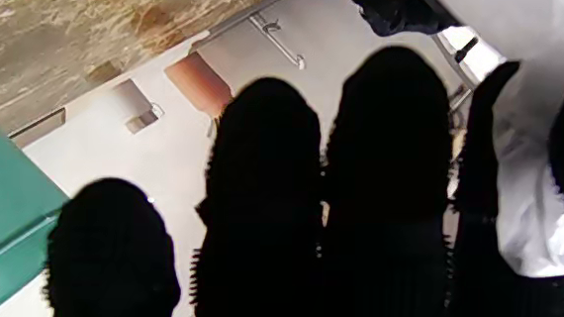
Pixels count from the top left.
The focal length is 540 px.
The range from the camera to the surface at column 416, row 249 is 3.7 inches.
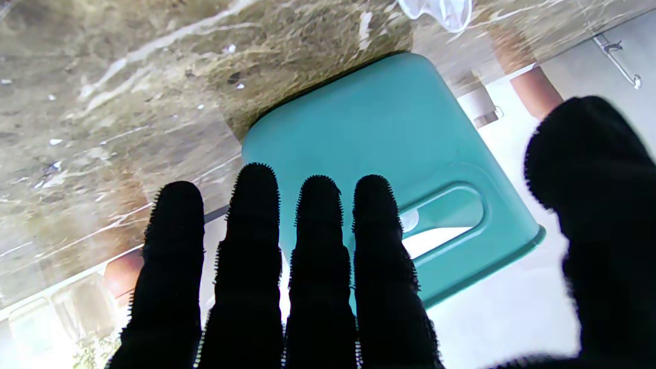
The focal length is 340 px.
The range from the camera to the surface at column 15, row 181 is 6.2 inches.
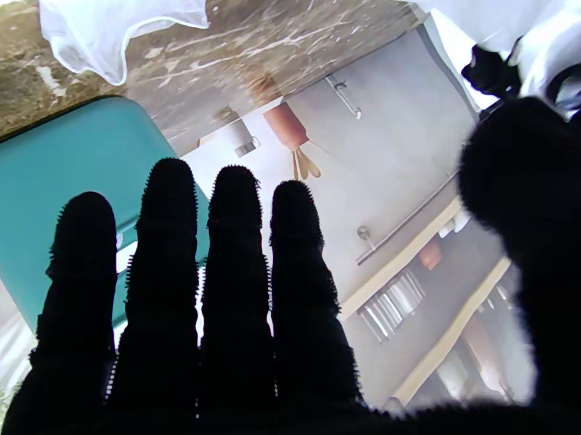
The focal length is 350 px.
The range from the camera to the surface at column 341, row 21 is 17.7 inches.
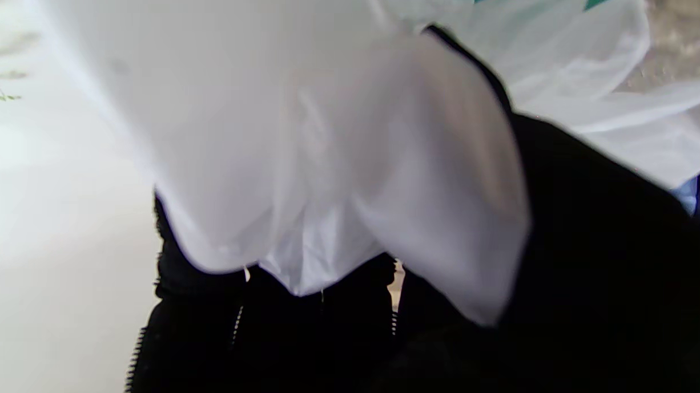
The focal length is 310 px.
The range from the camera to the surface at column 21, row 87 is 11.3 inches.
